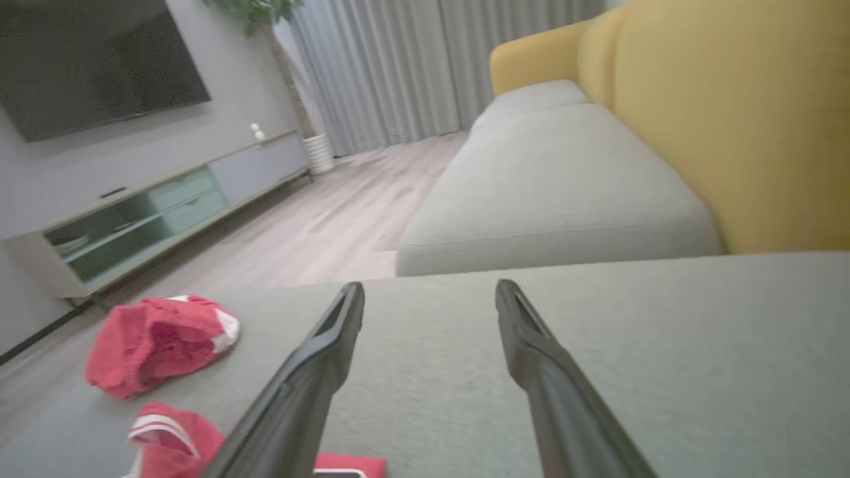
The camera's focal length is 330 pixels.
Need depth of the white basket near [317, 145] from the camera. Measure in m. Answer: 3.273m
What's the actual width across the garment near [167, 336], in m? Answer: 0.095m
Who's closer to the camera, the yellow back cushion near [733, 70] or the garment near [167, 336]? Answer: the garment
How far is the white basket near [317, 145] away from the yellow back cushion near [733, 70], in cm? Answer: 334.2cm
